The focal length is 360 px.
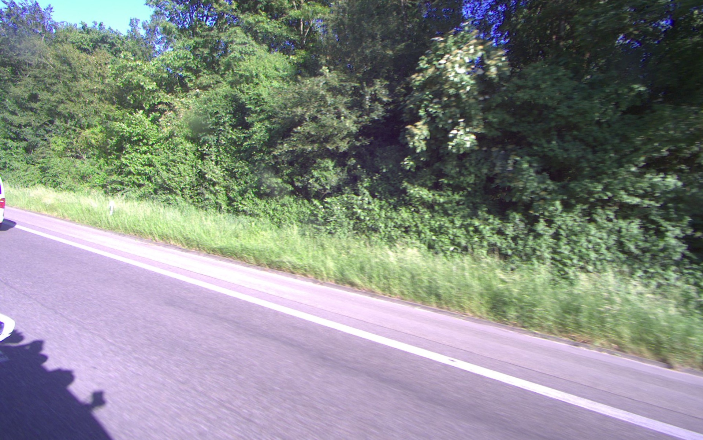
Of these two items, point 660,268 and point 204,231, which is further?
point 204,231

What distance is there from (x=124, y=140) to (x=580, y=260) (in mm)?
24670

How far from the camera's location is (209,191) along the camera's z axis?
1842cm

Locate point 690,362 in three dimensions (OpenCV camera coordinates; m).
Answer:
(5.39, 2.03, 5.78)

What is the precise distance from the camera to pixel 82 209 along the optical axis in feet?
57.9

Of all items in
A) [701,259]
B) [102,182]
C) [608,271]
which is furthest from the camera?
[102,182]

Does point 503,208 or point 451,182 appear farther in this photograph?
point 503,208

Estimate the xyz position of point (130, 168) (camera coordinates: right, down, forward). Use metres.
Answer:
(-13.35, -3.56, 21.70)

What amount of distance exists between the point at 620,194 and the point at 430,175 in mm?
5106

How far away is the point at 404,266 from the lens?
28.9ft

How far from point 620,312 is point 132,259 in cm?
1090

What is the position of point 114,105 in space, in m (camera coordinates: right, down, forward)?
(-21.71, -10.89, 32.91)

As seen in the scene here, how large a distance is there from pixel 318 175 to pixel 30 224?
11.6 m

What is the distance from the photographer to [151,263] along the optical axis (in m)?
9.02

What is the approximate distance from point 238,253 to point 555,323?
28.4 ft

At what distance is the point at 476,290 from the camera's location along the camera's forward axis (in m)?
7.64

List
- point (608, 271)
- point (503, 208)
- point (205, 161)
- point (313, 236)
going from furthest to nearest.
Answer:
point (205, 161), point (313, 236), point (503, 208), point (608, 271)

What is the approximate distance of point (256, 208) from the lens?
16.2m

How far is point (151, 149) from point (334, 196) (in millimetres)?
14132

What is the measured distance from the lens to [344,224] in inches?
513

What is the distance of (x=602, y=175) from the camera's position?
33.1 ft

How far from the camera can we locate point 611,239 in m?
9.32

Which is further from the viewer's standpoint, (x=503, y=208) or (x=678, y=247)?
(x=503, y=208)
